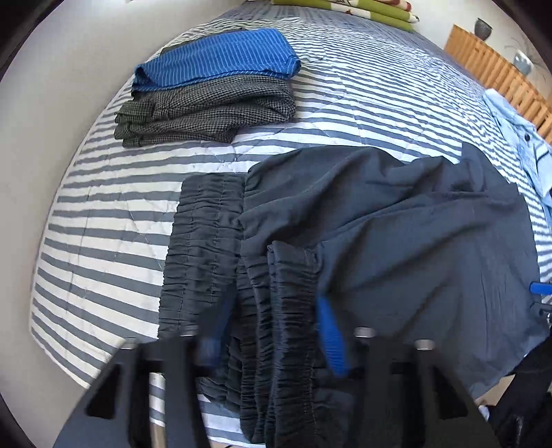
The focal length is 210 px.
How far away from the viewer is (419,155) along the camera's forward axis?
0.206 metres

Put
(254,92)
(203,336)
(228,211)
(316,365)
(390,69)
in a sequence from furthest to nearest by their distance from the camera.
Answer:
(390,69) → (254,92) → (228,211) → (316,365) → (203,336)

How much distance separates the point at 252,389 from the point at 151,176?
21.2cm

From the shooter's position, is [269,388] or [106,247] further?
[106,247]

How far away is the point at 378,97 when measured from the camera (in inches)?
9.91

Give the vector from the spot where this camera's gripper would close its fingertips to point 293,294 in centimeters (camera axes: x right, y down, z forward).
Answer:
(0.9, -0.2, -2.1)

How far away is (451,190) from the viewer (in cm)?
15.3

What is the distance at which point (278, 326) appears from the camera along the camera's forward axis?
0.103 metres

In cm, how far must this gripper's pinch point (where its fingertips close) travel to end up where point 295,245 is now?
3.0

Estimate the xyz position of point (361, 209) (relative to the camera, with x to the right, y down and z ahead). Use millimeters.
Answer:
(61, -17, 143)

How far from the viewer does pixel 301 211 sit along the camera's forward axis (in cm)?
13.2

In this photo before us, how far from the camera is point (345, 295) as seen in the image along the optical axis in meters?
0.125

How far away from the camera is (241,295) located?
0.377 ft

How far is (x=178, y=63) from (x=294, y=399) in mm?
364

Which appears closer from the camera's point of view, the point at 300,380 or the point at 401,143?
the point at 300,380

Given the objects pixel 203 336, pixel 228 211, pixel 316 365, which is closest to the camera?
pixel 203 336

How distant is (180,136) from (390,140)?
247mm

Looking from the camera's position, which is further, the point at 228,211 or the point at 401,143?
the point at 401,143

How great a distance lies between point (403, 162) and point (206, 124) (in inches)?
8.66

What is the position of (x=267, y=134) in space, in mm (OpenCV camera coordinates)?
(-9, -105, 208)

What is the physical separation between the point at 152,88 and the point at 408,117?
354 millimetres

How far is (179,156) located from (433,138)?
0.340 meters

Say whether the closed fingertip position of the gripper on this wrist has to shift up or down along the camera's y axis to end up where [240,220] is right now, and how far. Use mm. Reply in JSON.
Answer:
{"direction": "up", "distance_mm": 43}

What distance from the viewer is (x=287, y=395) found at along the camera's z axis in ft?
0.288

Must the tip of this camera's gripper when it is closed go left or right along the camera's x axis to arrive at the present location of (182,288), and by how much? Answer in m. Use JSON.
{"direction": "left", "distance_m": 0.057}

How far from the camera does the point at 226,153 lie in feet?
0.651

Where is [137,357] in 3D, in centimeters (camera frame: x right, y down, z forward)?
(-5.1, 4.6, 5.5)
